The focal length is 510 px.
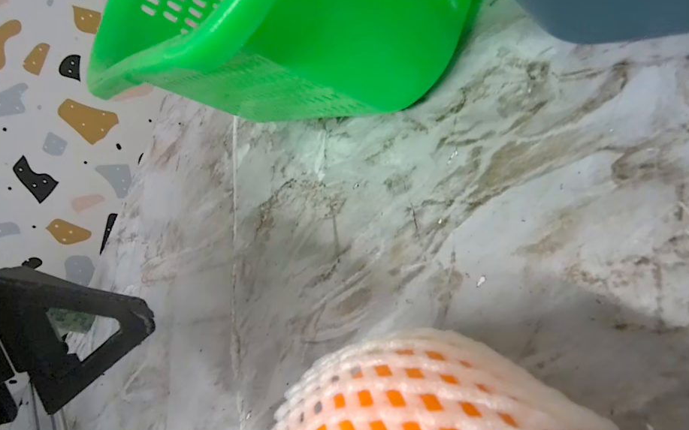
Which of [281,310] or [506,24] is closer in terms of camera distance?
[506,24]

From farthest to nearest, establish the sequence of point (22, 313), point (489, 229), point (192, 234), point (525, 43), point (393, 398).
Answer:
point (192, 234), point (22, 313), point (525, 43), point (489, 229), point (393, 398)

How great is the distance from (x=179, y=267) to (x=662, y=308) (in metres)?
0.358

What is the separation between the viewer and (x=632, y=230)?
141 mm

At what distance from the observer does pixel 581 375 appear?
0.447 feet

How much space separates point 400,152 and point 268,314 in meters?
0.113

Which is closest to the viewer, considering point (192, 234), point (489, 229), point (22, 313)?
point (489, 229)

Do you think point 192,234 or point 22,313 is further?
point 192,234

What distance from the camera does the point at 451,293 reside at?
18.9cm

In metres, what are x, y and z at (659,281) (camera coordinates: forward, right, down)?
(0.129, 0.089, 0.017)

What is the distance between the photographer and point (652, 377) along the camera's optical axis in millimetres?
120

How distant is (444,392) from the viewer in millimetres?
105

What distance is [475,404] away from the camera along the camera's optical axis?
4.00 inches

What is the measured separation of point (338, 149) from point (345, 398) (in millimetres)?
188

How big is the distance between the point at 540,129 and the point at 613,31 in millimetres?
37

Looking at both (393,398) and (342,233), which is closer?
(393,398)

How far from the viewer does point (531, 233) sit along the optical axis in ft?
0.558

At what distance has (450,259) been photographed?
195 millimetres

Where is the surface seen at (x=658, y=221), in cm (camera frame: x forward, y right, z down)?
(13.6, 9.2, 0.1)

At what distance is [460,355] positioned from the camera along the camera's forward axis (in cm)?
11.7

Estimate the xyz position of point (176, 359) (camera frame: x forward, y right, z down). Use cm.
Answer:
(36.2, -11.1, 9.4)

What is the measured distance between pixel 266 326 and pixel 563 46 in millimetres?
197
